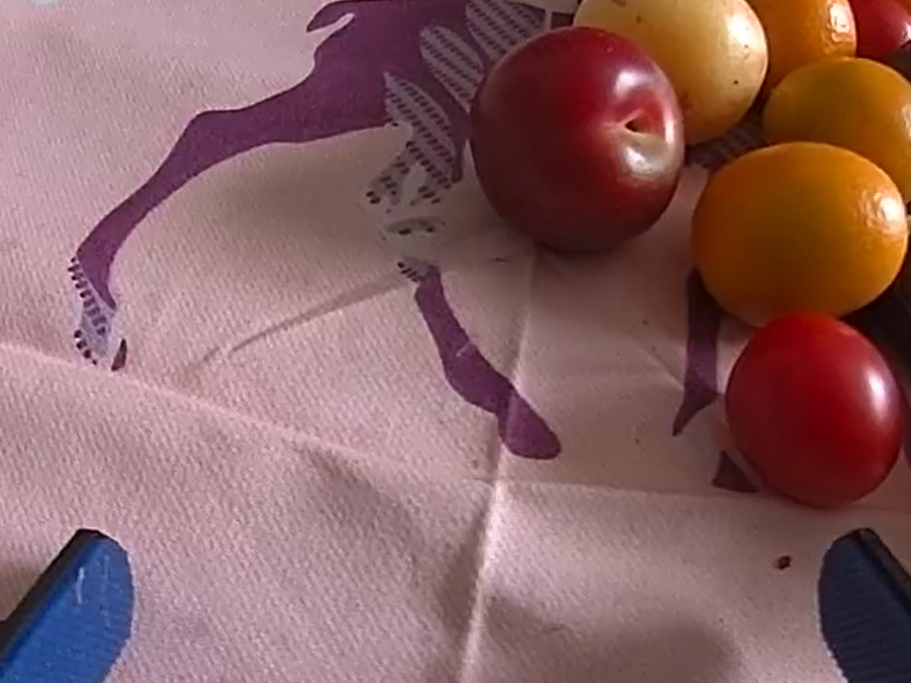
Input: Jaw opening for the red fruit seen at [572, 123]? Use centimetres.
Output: About 4.0 cm.
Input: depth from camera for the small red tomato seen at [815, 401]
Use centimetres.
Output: About 12.2 cm.
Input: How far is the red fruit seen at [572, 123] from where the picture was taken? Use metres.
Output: About 0.140 m.
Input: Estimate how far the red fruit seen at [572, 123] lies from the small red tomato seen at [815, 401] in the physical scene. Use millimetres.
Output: About 61 mm.
